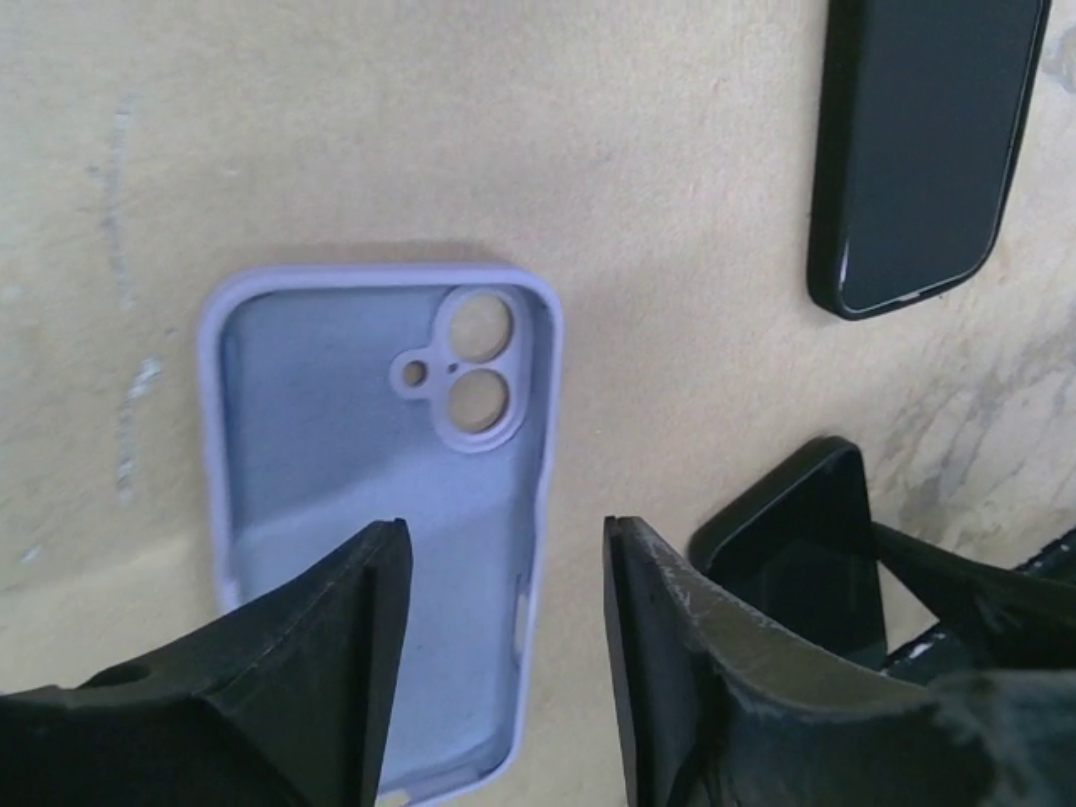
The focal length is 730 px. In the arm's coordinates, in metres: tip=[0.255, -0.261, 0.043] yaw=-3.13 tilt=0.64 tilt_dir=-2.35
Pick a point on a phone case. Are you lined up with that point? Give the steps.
Phone case: pixel (340, 453)
Spot straight below the gripper: (448, 465)
Gap right in the image ~ -0.026 m
Gap up in the image ~ 0.008 m
Image right, in the arm's axes = (cos(yaw), sin(yaw)) = (cos(-3.13), sin(-3.13)) = (-1.000, -0.012)
Image up, in the arm's axes = (-sin(yaw), cos(yaw)) = (0.012, -1.000)
Move = gap right * image right + gap up * image up = -0.026 * (-1.000, -0.012) + 0.008 * (0.012, -1.000) = (0.026, -0.008) m
Goal = tip + move = (0.255, -0.261) + (0.026, -0.008) = (0.281, -0.269) m
Length of the move = sqrt(0.026**2 + (-0.008)**2) = 0.027 m
Lined up (within 0.02 m)? 0.027 >= 0.02, so no
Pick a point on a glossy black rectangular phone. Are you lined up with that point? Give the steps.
Glossy black rectangular phone: pixel (930, 59)
Spot straight below the gripper: (448, 465)
Gap right in the image ~ 0.133 m
Gap up in the image ~ 0.093 m
Image right, in the arm's axes = (cos(yaw), sin(yaw)) = (cos(-3.13), sin(-3.13)) = (-1.000, -0.012)
Image up, in the arm's axes = (-sin(yaw), cos(yaw)) = (0.012, -1.000)
Move = gap right * image right + gap up * image up = 0.133 * (-1.000, -0.012) + 0.093 * (0.012, -1.000) = (-0.132, -0.095) m
Goal = tip + move = (0.255, -0.261) + (-0.132, -0.095) = (0.123, -0.356) m
Length of the move = sqrt((-0.132)**2 + (-0.095)**2) = 0.163 m
Lined up (within 0.02 m)? 0.163 >= 0.02, so no
